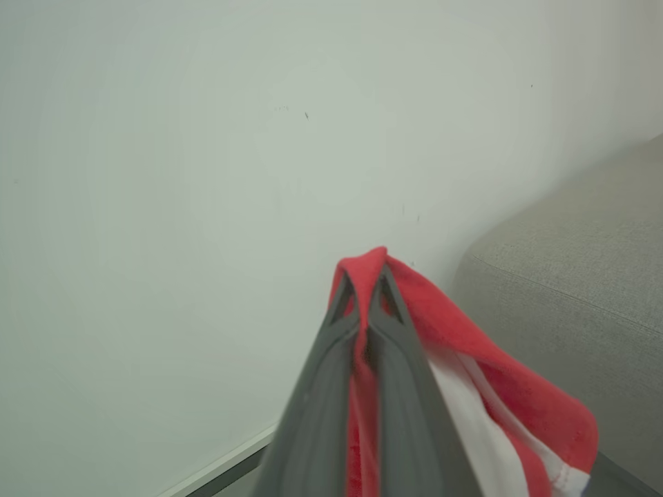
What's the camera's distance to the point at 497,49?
approx. 66.2 centimeters
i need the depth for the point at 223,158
approx. 49.9 centimeters
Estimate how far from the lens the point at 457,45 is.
approx. 61.9 centimeters
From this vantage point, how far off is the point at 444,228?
approx. 73.5 centimeters
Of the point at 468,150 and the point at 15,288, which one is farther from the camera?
the point at 468,150
